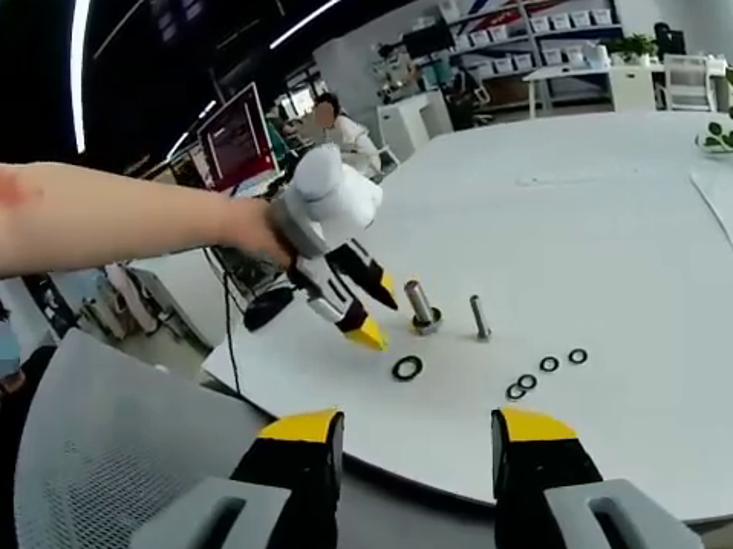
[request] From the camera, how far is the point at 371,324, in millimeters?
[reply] 322 mm
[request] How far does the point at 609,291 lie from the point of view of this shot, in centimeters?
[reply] 29.2 cm
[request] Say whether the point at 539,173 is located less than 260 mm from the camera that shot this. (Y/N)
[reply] N
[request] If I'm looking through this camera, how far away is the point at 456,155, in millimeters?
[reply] 924 mm
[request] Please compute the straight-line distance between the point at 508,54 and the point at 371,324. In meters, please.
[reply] 5.401 m
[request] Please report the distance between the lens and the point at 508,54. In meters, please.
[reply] 3.828 m
